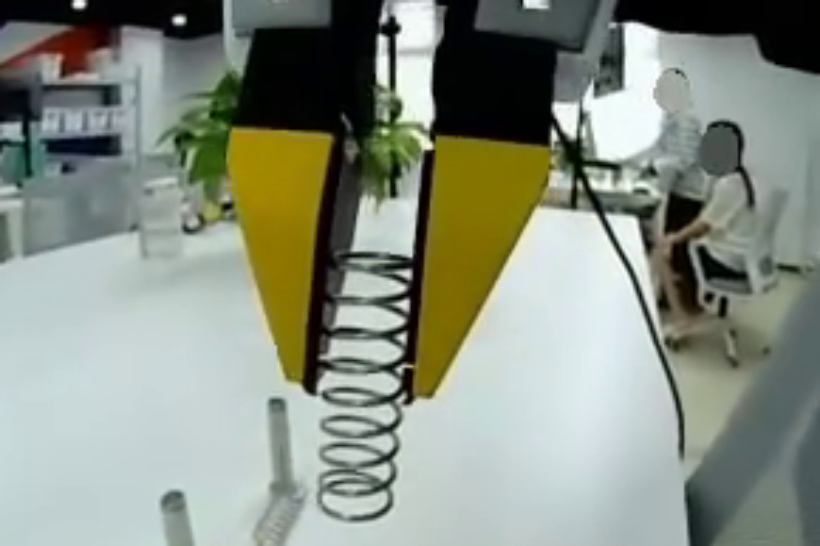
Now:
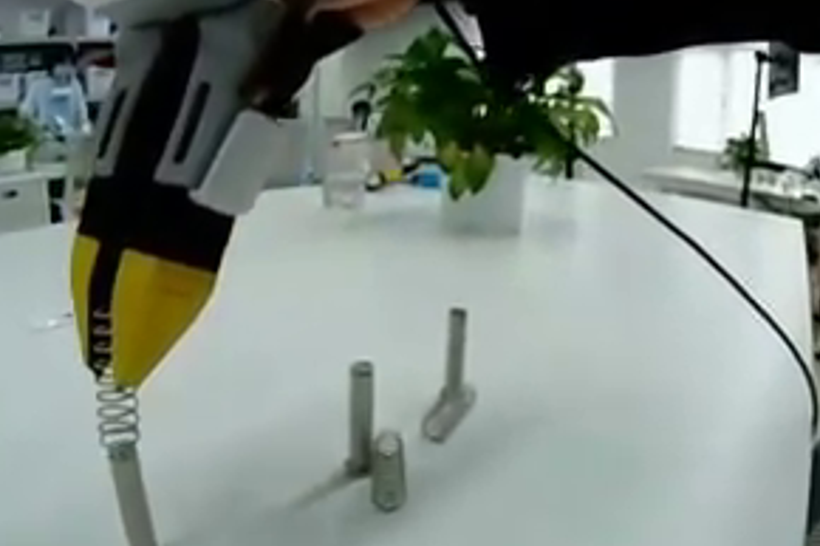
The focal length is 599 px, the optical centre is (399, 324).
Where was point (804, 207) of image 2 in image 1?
[636, 201]
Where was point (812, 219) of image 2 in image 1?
[646, 211]
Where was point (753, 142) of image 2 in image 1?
[580, 142]
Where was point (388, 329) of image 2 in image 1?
[214, 404]
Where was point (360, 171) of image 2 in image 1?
[177, 215]
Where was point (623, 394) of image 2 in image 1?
[472, 457]
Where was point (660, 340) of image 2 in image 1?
[504, 382]
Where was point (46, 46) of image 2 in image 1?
out of view
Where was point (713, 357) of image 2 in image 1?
[564, 395]
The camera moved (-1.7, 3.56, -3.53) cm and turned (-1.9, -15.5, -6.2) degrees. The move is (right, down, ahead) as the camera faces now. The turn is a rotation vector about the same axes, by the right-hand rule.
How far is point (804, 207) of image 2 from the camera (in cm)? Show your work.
Same point in image 1: (636, 201)
Lens distortion: too large to triangulate
Estimated depth ≈ 266.7 cm
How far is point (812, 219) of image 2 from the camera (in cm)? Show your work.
Same point in image 1: (646, 211)
Lens distortion: too large to triangulate
Estimated depth ≈ 270.9 cm
